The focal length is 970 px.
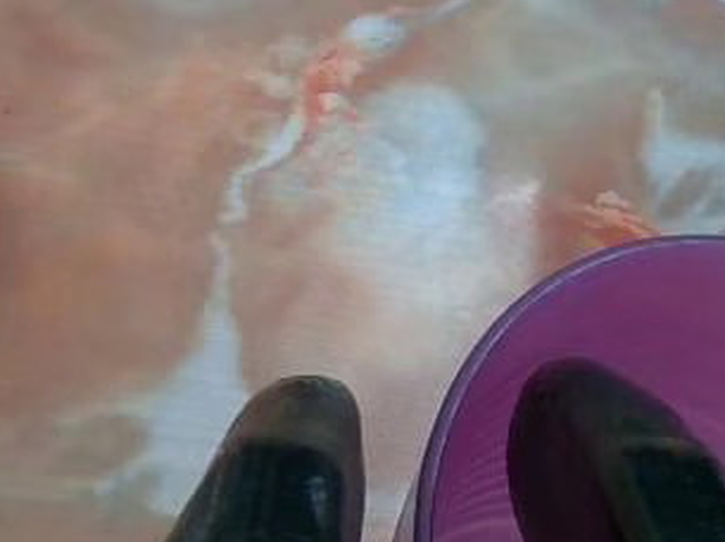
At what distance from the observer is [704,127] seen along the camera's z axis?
0.23 metres

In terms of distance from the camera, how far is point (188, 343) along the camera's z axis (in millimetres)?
171

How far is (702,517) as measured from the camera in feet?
0.22

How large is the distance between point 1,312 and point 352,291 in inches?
2.49

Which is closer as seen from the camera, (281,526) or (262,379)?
(281,526)

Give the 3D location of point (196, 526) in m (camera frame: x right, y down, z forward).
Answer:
(-0.013, 0.019, 0.071)

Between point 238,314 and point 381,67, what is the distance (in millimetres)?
72

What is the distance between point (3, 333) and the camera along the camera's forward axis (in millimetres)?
165

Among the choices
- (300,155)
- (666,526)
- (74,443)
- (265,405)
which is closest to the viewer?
(666,526)

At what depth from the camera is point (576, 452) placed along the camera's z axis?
0.08m

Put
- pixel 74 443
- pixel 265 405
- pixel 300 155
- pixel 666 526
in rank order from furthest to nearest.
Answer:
pixel 300 155 > pixel 74 443 > pixel 265 405 > pixel 666 526

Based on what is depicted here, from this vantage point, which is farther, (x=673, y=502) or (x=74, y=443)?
(x=74, y=443)

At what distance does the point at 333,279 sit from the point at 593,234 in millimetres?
58

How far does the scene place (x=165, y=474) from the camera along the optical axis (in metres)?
0.16

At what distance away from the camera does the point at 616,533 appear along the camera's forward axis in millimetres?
68

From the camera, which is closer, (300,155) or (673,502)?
(673,502)

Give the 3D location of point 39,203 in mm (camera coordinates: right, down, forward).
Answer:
(-60, -12, 181)

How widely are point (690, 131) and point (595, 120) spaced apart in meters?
0.02

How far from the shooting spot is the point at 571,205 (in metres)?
0.21

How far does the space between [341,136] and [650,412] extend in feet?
0.43

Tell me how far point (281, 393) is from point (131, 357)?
7.9 cm

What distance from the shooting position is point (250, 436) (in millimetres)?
81

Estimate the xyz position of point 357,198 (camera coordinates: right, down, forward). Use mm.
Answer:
(-1, -14, 196)
